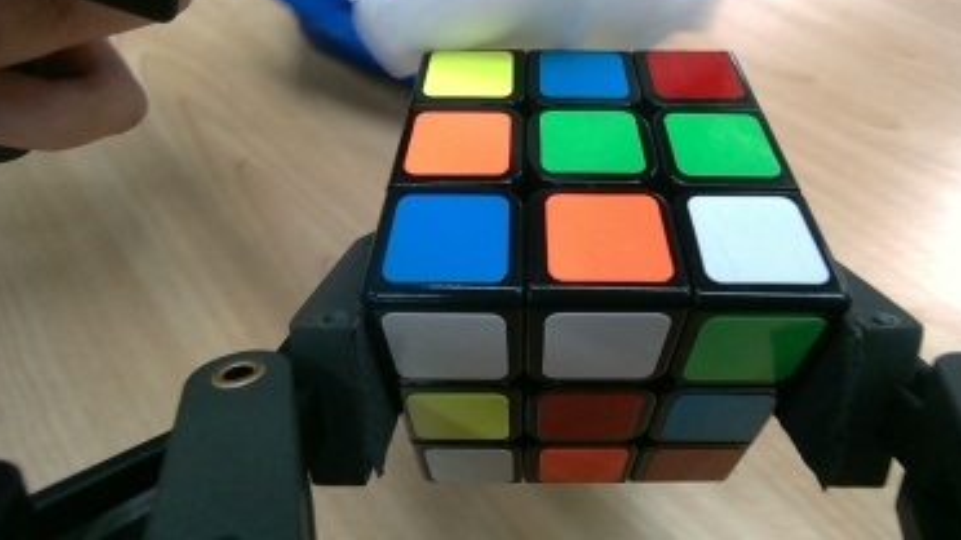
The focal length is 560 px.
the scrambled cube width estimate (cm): 5.8
